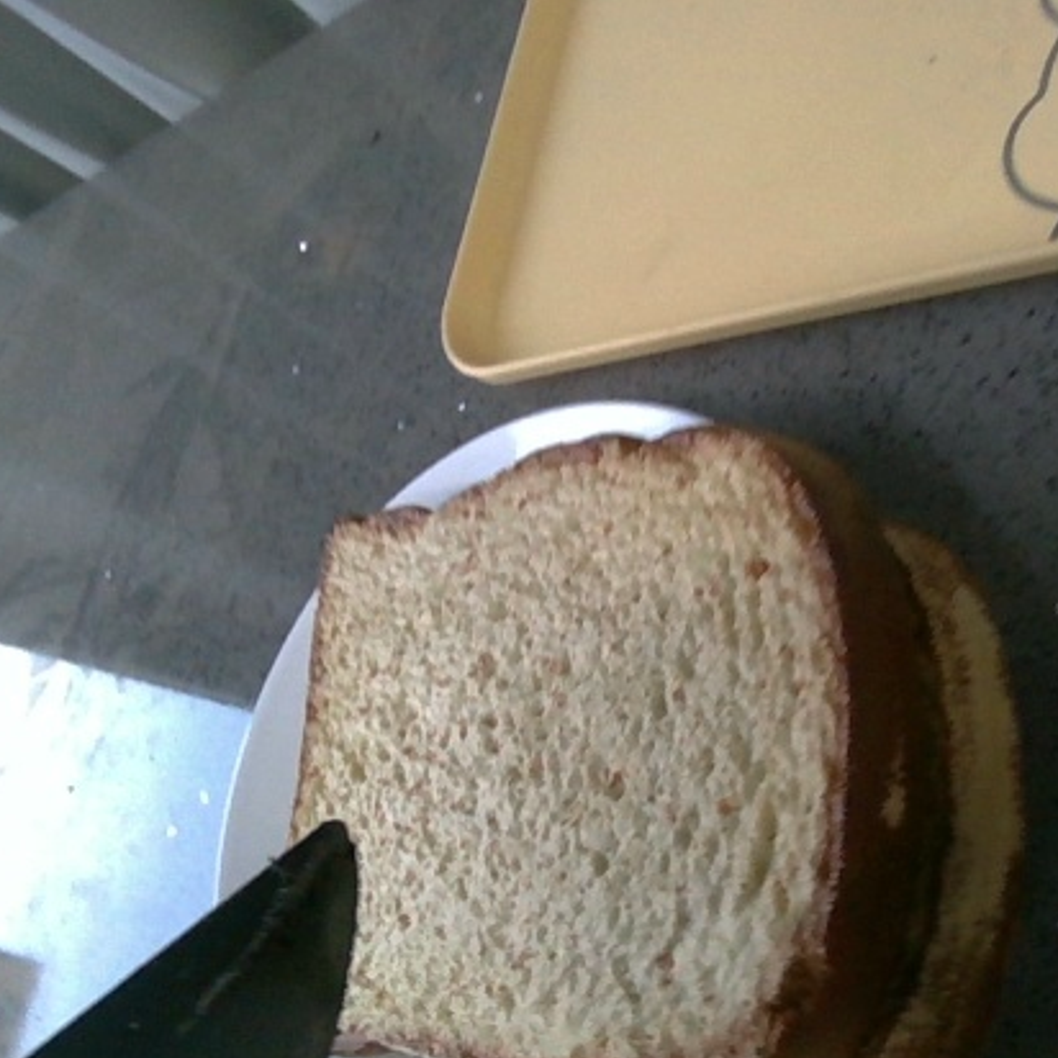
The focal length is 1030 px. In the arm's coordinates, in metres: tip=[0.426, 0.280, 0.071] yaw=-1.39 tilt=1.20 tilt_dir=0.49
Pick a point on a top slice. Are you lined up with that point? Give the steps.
Top slice: at (607, 728)
Going straight down, the gripper lands at: (953, 964)
Error right in the image ≈ -0.045 m
Error up in the image ≈ 0.040 m
Image right, in the arm's axes = (cos(yaw), sin(yaw)) = (cos(-1.39), sin(-1.39)) = (0.180, -0.984)
Image up, in the arm's axes = (-sin(yaw), cos(yaw)) = (0.984, 0.180)
Move = error right * image right + error up * image up = -0.045 * (0.180, -0.984) + 0.040 * (0.984, 0.180) = (0.031, 0.051) m
Target = tip + move = (0.426, 0.280) + (0.031, 0.051) = (0.457, 0.331) m
Length of the move = sqrt(0.031^2 + 0.051^2) = 0.060 m
Lined up (within 0.02 m)? 0.060 >= 0.02, so no
